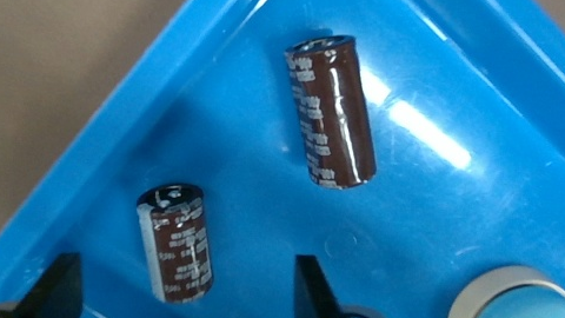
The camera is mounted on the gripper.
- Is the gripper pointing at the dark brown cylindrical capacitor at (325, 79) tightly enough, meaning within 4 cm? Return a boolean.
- false
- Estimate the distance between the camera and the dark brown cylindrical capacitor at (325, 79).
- 17.8 cm, roughly.
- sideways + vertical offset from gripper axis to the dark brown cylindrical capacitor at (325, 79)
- Shift 5.3 cm to the right and 7.4 cm up.
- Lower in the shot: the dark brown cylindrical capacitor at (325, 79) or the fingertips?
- In the shot, the fingertips appear lower than the dark brown cylindrical capacitor at (325, 79).
